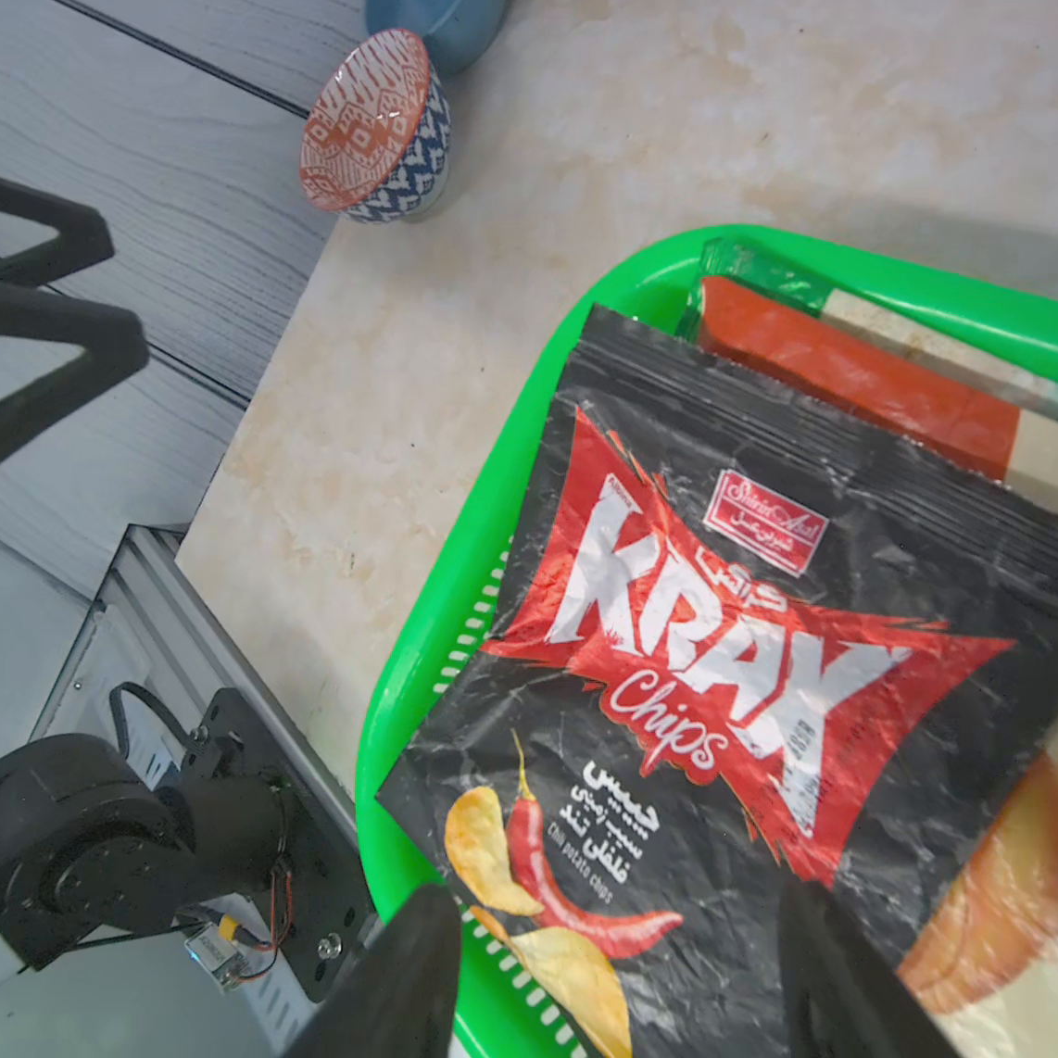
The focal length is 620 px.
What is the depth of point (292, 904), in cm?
35.8
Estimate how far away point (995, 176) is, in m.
0.260
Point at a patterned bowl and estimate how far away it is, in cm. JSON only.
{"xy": [376, 126], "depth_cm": 40.0}
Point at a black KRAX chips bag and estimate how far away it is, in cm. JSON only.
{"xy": [772, 678], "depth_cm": 17.4}
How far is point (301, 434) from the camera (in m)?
0.453
